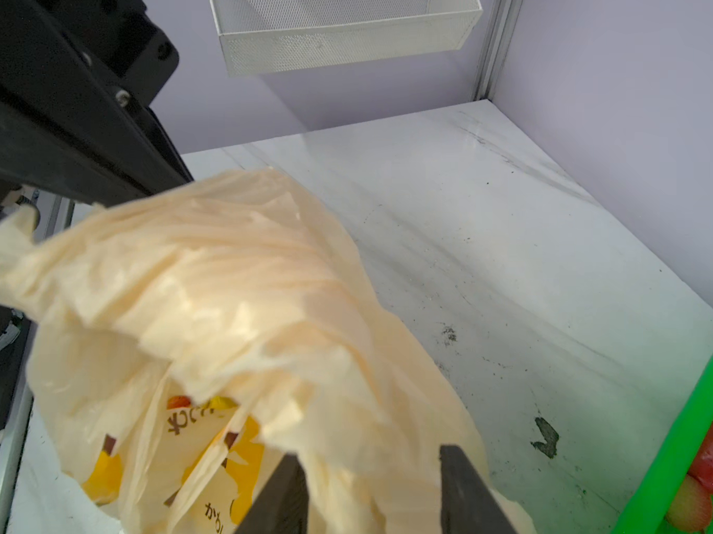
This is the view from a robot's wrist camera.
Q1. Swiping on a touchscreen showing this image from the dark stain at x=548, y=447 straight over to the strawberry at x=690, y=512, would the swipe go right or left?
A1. right

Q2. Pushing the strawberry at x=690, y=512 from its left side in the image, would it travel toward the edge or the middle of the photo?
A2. the edge

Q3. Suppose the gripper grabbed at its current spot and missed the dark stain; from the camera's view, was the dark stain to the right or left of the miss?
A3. right

